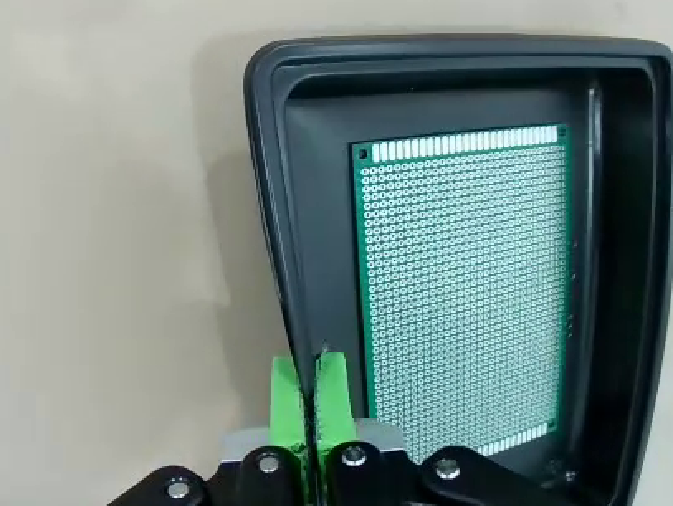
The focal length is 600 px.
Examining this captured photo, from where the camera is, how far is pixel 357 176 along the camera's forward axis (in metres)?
0.15

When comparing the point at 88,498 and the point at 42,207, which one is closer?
the point at 42,207

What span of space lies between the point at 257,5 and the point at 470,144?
0.07 meters

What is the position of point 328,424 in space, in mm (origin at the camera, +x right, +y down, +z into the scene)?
(-2, 35, 120)

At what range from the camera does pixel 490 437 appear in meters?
0.20

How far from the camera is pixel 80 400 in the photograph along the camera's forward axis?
166 mm

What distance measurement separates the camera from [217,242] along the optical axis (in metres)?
0.17

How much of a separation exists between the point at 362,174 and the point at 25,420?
0.413ft

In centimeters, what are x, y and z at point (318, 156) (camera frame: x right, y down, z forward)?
(-0.5, -2.5, 15.1)

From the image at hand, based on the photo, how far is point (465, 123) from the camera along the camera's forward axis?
6.36 inches

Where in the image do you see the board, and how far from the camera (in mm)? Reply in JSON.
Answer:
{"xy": [463, 290], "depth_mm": 174}

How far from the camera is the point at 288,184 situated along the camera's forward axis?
0.417 ft

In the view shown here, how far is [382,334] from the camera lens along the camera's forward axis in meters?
0.17

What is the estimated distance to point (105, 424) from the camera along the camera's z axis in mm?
171

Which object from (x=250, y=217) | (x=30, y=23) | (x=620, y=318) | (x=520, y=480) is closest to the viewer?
(x=520, y=480)

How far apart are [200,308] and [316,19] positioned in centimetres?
8.8

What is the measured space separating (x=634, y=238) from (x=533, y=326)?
4.4cm

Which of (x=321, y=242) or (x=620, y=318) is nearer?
(x=321, y=242)
